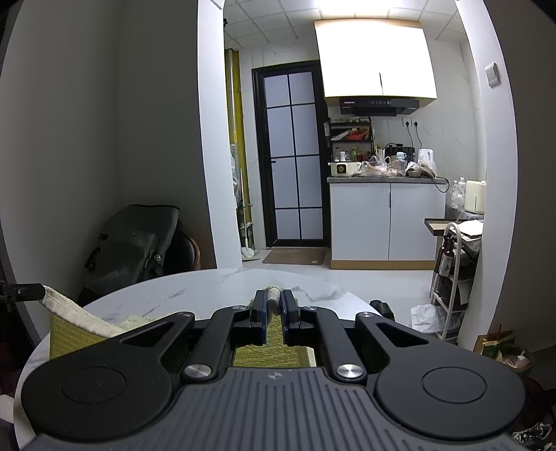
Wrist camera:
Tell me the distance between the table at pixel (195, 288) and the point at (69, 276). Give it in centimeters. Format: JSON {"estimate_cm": 67.6}
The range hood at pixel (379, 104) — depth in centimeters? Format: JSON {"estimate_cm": 180.5}
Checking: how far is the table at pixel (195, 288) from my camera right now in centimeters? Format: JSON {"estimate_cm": 49.7}
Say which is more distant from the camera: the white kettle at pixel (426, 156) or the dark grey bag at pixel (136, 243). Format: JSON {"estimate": "white kettle"}
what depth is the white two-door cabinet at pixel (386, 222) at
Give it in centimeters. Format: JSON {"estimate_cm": 192.6}
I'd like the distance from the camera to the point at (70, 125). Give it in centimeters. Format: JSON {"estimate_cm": 70.3}
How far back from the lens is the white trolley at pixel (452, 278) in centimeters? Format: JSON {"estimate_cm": 102.4}
